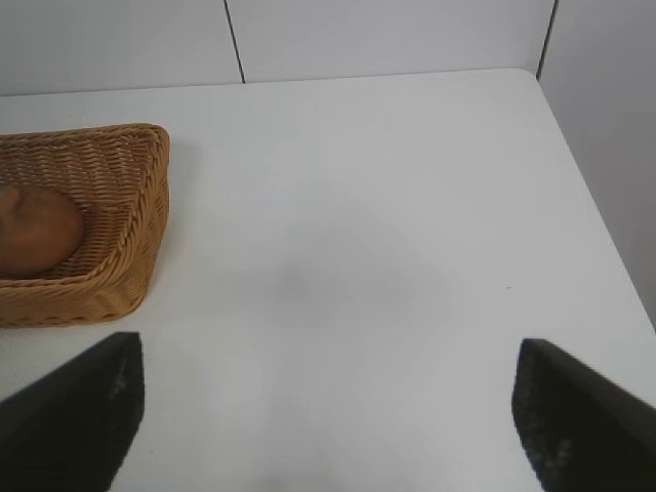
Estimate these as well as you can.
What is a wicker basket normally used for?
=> Holding or carrying things
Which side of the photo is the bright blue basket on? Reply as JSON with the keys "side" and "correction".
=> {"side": "left", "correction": "The basket is brown, not bright blue."}
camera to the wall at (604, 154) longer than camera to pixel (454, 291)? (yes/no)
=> Yes
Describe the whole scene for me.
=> A mostly empty, smooth white surface is enclosed by pale panels with thin dark gaps between them. A woven basket with a rounded object inside is partly cut off by the photo's edge. Two dark, blurry gripper fingers reach in from the lower corners.
